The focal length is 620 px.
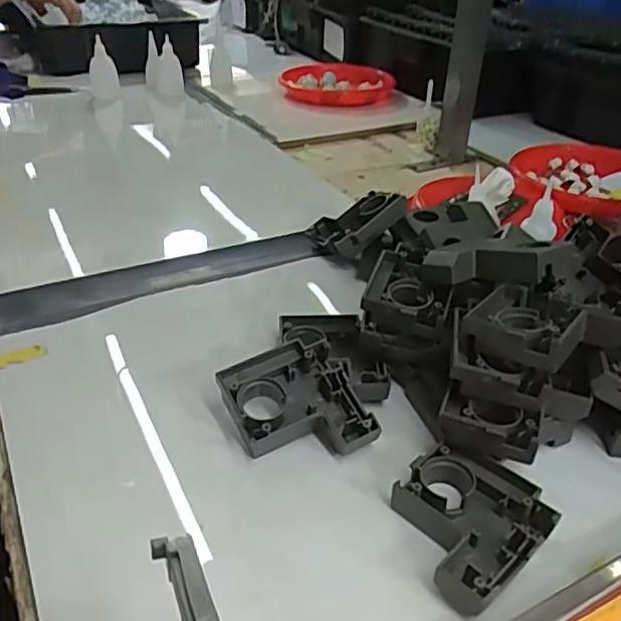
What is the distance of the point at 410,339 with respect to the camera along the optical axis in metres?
0.441

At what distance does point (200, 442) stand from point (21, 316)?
21.3 centimetres

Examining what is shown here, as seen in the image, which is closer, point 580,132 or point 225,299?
point 225,299

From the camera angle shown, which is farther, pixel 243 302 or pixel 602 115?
pixel 602 115

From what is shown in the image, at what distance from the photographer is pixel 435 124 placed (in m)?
0.875

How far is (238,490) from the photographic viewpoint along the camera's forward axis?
0.362 m

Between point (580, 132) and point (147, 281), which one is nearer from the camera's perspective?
point (147, 281)

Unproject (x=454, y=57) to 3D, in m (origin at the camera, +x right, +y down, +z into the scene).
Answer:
(0.184, -0.322, 0.792)

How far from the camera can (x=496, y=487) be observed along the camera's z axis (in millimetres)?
355

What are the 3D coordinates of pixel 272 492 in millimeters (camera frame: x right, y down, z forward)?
(-22, 106, 361)

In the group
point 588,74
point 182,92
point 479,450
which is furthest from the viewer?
point 182,92

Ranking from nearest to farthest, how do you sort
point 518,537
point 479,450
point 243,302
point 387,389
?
point 518,537 < point 479,450 < point 387,389 < point 243,302

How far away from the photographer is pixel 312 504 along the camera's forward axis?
35.3cm

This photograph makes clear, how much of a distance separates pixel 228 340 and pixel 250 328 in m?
0.022

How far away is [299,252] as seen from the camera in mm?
603

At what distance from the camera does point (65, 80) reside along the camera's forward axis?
120.8 cm

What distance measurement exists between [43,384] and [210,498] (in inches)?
6.47

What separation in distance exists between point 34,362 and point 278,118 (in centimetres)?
75.9

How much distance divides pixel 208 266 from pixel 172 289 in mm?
55

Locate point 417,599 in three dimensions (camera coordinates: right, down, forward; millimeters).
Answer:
(54, 145, 312)

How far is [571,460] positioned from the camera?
1.286ft

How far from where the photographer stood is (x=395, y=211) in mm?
564

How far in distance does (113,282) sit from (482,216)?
0.332 meters
